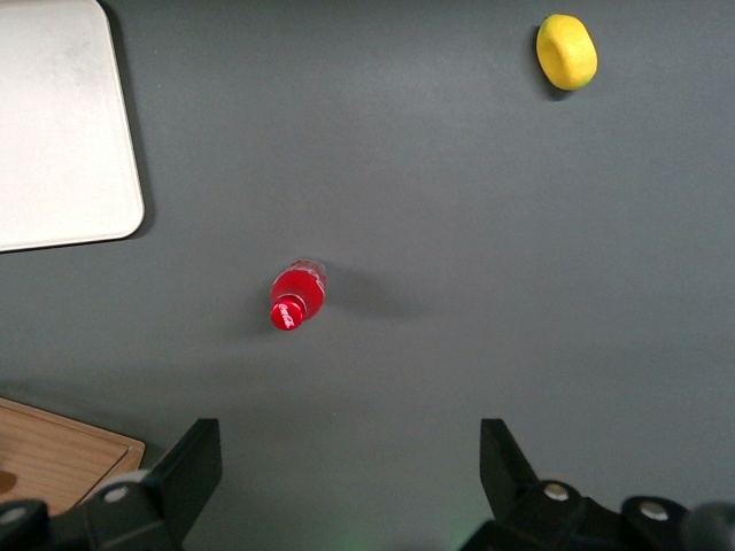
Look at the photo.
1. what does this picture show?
it's a view from above of a plain grey surface with a few objects spread out on it and a robot's black gripper at the bottom edge.
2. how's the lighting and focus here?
the lighting is soft and a bit dim with gentle shadows, and the objects look reasonably sharp.
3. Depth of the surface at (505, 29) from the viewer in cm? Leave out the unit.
52
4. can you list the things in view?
a lemon, a small red bottle, part of a white tray or board, part of a wooden object and two black gripper fingers.
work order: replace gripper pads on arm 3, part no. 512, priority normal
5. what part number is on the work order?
part no. 512
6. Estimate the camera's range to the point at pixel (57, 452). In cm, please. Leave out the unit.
51
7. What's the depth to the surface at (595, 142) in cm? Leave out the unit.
54
